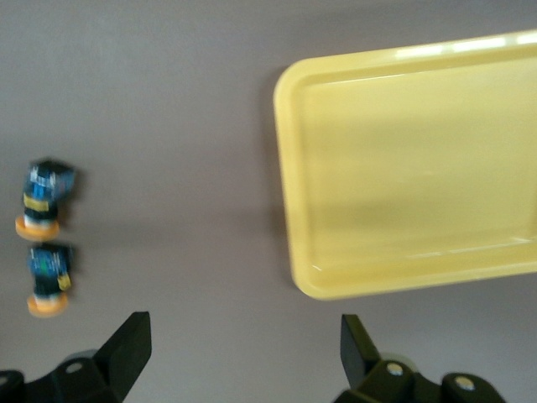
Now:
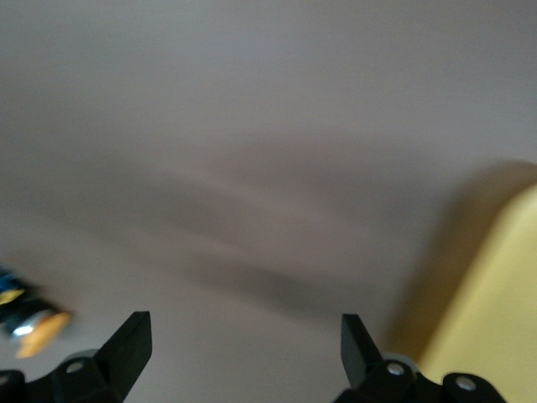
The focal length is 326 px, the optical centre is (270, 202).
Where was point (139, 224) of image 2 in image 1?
[84, 212]
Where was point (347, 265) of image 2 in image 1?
[218, 180]
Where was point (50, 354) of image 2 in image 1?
[74, 328]
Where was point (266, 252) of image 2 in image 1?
[167, 195]
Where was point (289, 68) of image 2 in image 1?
[119, 79]
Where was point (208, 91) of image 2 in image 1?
[82, 113]
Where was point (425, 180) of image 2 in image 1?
[231, 108]
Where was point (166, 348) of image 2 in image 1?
[142, 288]
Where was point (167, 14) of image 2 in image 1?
[36, 79]
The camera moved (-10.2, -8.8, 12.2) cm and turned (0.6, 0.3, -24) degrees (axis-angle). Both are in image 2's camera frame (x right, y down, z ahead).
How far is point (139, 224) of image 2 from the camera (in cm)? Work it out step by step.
Match in image 1: (84, 212)
Lens distortion: small
Without the rotation = (84, 212) rotated by (-0.6, -0.3, 24) degrees = (93, 138)
Disparity in y = 138 − 224 = -86 px
Pixels from centre = 138 − 202 = -64 px
Depth = (focal length × move down − pixels from centre × move ahead) ÷ disparity = (326 × (-8.8) − (-64) × 12.2) ÷ (-86) = (-2868.8 − (-780.8)) ÷ (-86) = -2088 ÷ (-86) = 24.3 cm
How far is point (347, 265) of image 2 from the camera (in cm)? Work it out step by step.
Match in image 1: (218, 180)
Lens distortion: small
Without the rotation = (218, 180) rotated by (-0.6, -0.3, 24) degrees = (229, 164)
Disparity in x = 229 − 347 = -118 px
Pixels from centre = 229 − 270 = -41 px
Depth = (focal length × move right − pixels from centre × move ahead) ÷ disparity = (326 × (-10.2) − (-41) × 12.2) ÷ (-118) = (-3325.2 − (-500.2)) ÷ (-118) = -2825 ÷ (-118) = 23.9 cm
